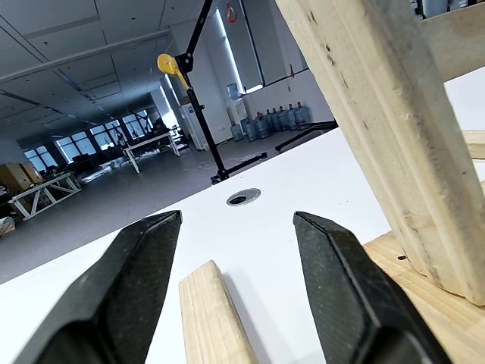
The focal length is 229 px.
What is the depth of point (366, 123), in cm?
9.0
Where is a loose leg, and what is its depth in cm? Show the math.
Pixel: (216, 310)
Opposite edges: (183, 332), (236, 311)
Apparent size = √((236 - 183)² + (332 - 311)²) = 57 px
Actual size ≈ 3.7 cm
Depth = focal length × actual size / apparent size = 229 × 3.7 / 57 = 14.9 cm
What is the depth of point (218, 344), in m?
0.13
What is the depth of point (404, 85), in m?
0.07
